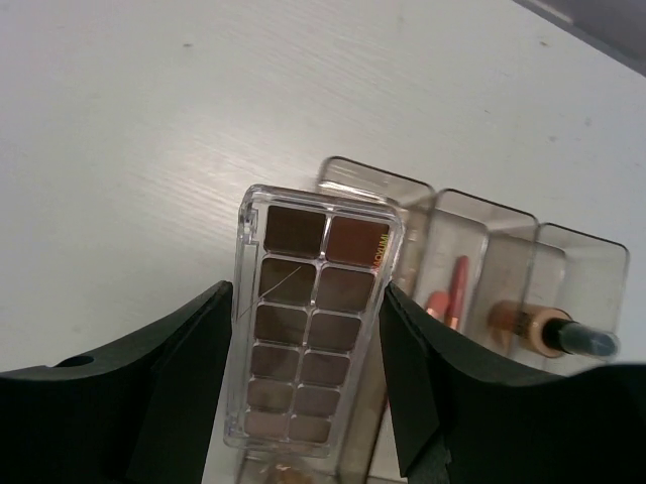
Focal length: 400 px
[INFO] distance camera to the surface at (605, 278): 11.9in
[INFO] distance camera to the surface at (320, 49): 12.4in
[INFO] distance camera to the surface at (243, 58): 12.0in
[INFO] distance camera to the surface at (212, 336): 4.6in
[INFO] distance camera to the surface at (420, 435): 3.4in
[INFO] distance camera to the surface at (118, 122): 11.3in
